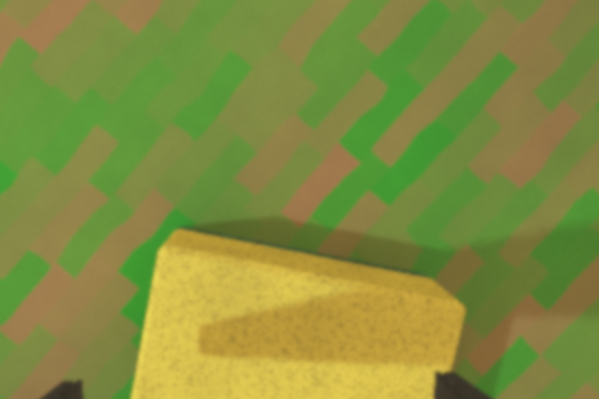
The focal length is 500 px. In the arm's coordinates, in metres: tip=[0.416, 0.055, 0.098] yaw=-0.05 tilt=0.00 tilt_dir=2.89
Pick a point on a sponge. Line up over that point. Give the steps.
Sponge: pixel (293, 357)
Spot straight below the gripper: (257, 344)
Offset right in the image: about 0.011 m
Offset up in the image: about -0.004 m
Image right, in the arm's axes = (cos(yaw), sin(yaw)) = (cos(-0.05), sin(-0.05)) = (0.999, -0.050)
Image up, in the arm's axes = (-sin(yaw), cos(yaw)) = (0.050, 0.999)
Move = offset right * image right + offset up * image up = 0.011 * (0.999, -0.050) + (-0.004) * (0.050, 0.999) = (0.011, -0.005) m
Goal = tip + move = (0.416, 0.055) + (0.011, -0.005) = (0.427, 0.050) m
Length of the move = sqrt(0.011^2 + (-0.005)^2) = 0.012 m
Lined up before moving (within 0.02 m)? 0.012 < 0.02, so yes
